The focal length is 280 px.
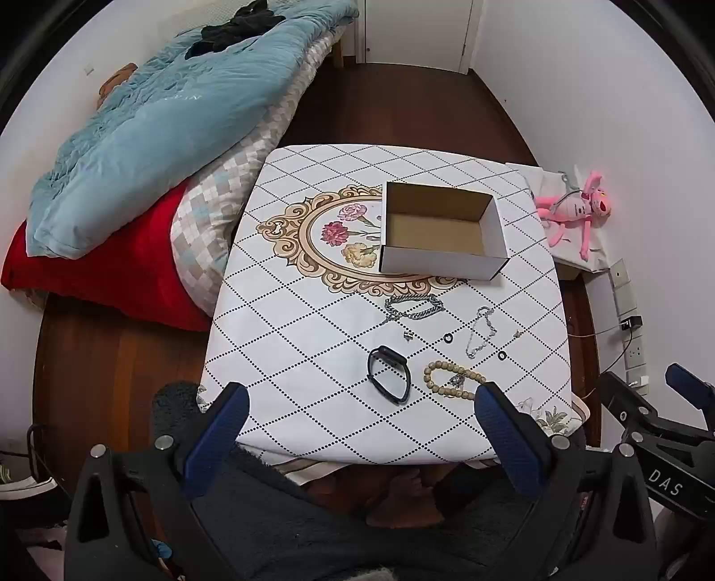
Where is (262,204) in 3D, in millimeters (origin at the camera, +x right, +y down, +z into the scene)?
(-175, -179, 448)

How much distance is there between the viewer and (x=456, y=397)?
332 mm

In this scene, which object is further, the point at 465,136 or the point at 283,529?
the point at 465,136

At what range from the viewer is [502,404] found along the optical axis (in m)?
0.09

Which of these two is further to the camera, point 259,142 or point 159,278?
point 259,142

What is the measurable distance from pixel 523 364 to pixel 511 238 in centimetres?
21.9

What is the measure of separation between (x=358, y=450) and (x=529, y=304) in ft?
1.10

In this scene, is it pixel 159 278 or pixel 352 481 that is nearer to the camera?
pixel 159 278

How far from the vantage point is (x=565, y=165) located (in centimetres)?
80.7

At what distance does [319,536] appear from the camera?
0.734 ft

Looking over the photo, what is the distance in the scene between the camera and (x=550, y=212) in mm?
728

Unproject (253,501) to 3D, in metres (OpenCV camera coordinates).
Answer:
(-0.128, 0.236, 0.248)

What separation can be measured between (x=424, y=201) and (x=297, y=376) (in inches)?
12.66

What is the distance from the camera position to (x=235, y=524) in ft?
0.70

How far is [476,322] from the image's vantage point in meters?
0.37

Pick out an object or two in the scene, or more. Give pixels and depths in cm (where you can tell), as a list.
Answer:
- small table (313,313): 37.5 cm
- black wristband (388,373): 34.5 cm
- wooden bead bracelet (454,380)
- chunky silver chain bracelet (414,306)
- empty open cardboard box (443,233): 42.1 cm
- thin silver bracelet (481,335)

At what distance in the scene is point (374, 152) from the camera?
0.50 meters

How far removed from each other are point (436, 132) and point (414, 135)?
0.456ft
